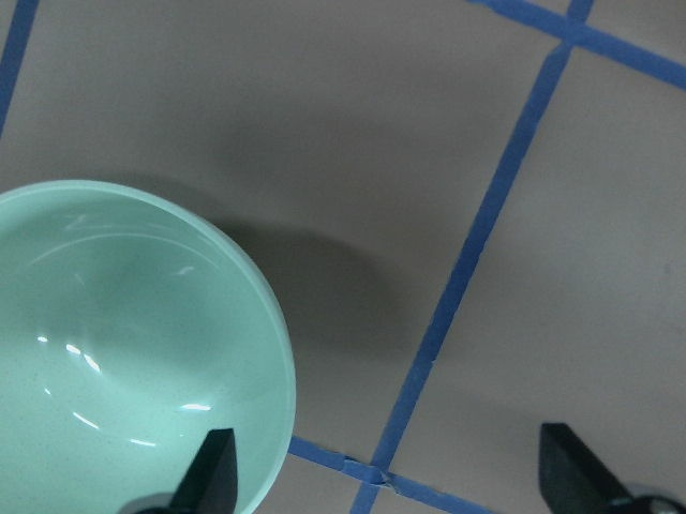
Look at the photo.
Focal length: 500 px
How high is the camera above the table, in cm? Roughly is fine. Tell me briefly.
It's 23 centimetres up.
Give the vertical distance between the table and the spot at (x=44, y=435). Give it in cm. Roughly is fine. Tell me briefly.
It's 3 centimetres up.
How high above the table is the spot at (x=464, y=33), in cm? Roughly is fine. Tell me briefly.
It's 0 centimetres up.
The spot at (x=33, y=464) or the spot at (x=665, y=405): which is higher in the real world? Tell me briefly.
The spot at (x=33, y=464) is higher.
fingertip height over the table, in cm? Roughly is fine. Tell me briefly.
The tips are 8 centimetres up.
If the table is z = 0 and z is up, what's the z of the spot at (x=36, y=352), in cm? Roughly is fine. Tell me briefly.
It's 2 centimetres up.
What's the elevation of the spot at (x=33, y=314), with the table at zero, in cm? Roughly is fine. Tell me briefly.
Its height is 2 centimetres.
